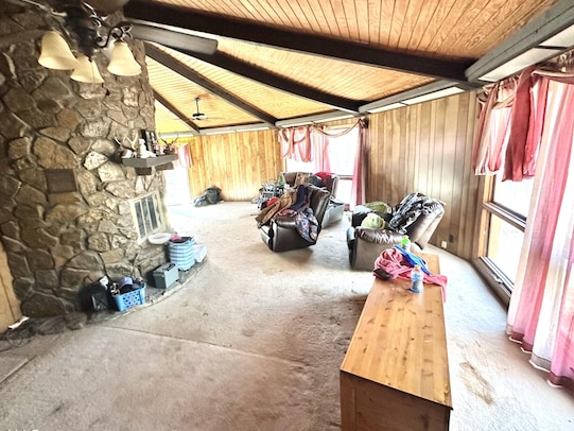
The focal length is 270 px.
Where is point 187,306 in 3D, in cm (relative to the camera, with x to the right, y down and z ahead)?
(-108, 96, 285)

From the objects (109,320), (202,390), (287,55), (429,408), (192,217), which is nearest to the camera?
(429,408)

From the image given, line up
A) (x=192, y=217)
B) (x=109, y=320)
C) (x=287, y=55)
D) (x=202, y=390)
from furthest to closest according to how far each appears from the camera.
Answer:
(x=192, y=217), (x=287, y=55), (x=109, y=320), (x=202, y=390)

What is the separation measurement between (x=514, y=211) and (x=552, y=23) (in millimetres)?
1863

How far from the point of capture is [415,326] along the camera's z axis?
1.73m

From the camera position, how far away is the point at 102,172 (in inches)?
102

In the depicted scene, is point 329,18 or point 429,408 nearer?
point 429,408

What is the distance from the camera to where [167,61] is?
12.0ft

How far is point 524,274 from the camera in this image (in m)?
2.19

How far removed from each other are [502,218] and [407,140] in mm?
1980

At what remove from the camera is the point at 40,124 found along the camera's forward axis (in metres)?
2.25

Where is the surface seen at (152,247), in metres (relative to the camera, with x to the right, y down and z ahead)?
(-1.65, 0.38, 3.19)

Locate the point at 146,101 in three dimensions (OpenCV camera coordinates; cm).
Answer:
(-169, -138, 306)

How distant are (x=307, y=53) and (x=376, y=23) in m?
0.65

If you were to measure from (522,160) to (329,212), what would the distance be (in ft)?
10.5

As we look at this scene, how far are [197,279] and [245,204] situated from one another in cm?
446

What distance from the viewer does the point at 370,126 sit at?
523 centimetres

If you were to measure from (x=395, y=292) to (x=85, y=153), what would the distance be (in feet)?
9.93

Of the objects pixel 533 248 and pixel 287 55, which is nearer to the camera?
pixel 533 248

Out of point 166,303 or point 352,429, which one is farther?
point 166,303

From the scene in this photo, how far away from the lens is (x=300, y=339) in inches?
92.1

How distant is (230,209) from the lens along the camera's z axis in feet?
23.5

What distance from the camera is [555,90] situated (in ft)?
6.28
